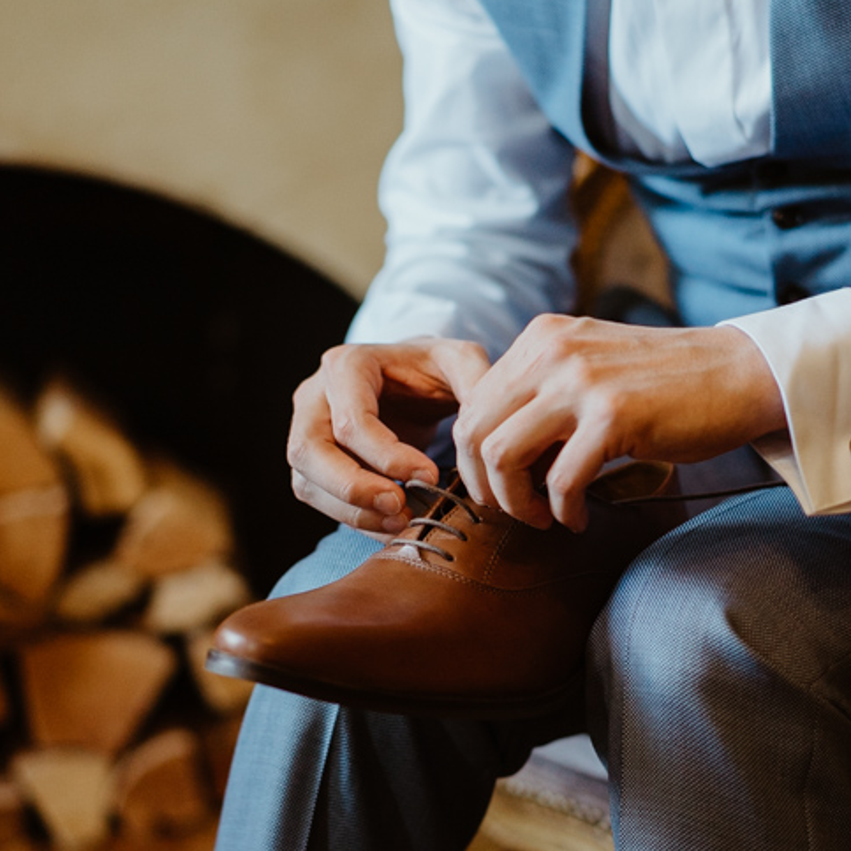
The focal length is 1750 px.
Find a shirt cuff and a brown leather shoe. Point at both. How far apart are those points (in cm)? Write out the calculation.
Shirt cuff: at (839, 402), depth ≈ 78.9 cm
Brown leather shoe: at (453, 610), depth ≈ 79.9 cm
Gap in the image plane ≈ 19.8 cm
Depth gap = 79.9 - 78.9 = 1.0 cm
Distance = √(gap in the image plane² + depth gap²) = √(19.8² + 1.0²) = 19.8 cm
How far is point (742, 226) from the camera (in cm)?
102.0
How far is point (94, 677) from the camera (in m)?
1.599
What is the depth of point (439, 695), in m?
0.769
